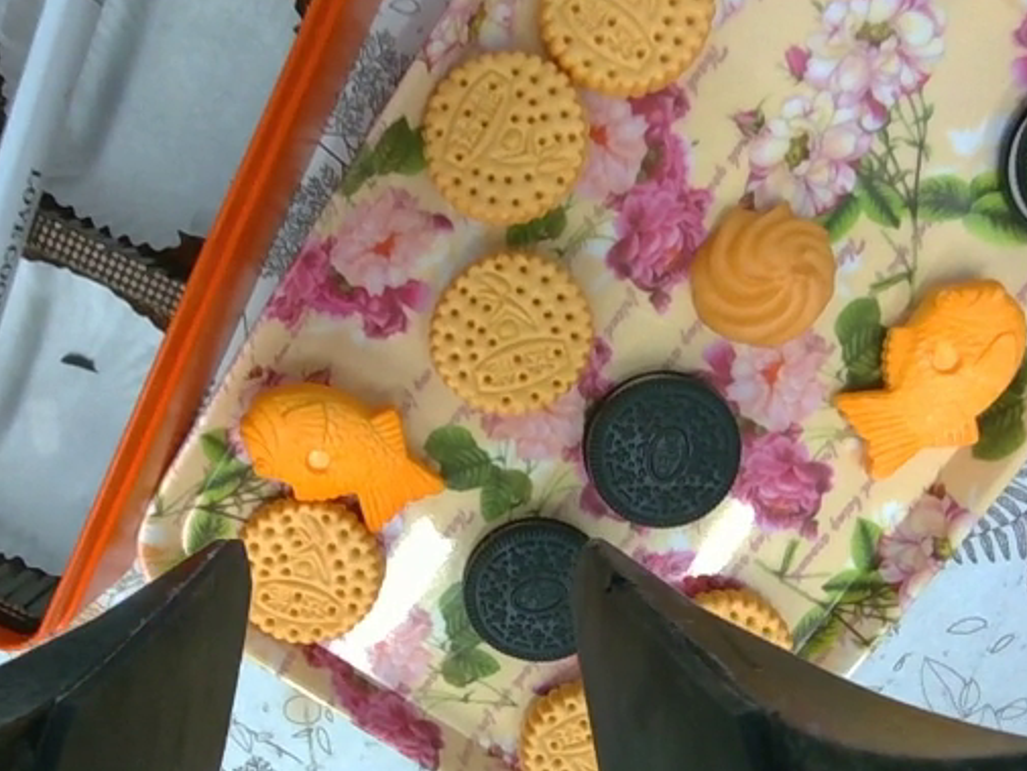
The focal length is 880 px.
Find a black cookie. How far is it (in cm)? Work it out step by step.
Position in the image: (663, 446)
Opposite edges: (584, 449), (741, 449)
Size in pixels = 741 − 584 = 157 px
Actual size ≈ 4.6 cm
Depth = focal length × actual size / size in pixels = 880 × 4.6 / 157 = 25.8 cm
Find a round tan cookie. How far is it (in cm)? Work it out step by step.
Position in the image: (507, 125)
Opposite edges: (505, 53), (505, 224)
Size in pixels = 224 − 53 = 171 px
Actual size ≈ 4.8 cm
Depth = focal length × actual size / size in pixels = 880 × 4.8 / 171 = 24.7 cm
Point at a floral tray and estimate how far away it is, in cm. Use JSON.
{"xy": [879, 55], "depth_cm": 25.3}
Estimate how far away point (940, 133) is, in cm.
25.6
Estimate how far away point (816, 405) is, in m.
0.270
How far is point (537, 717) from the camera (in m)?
0.285
